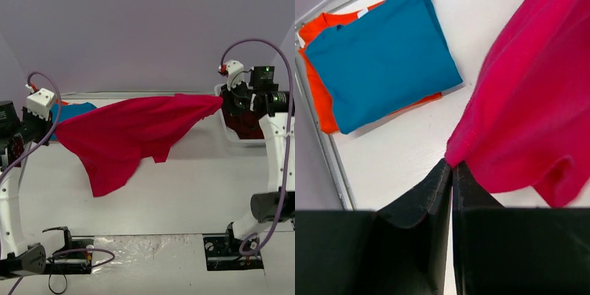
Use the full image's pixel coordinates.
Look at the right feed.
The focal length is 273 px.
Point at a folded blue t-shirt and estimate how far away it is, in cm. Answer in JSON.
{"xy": [383, 65], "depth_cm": 48.5}
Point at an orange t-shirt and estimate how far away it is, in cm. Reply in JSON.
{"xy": [317, 100], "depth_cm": 51.4}
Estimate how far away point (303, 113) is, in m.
0.574
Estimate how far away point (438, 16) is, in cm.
53.9
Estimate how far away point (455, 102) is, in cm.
50.7
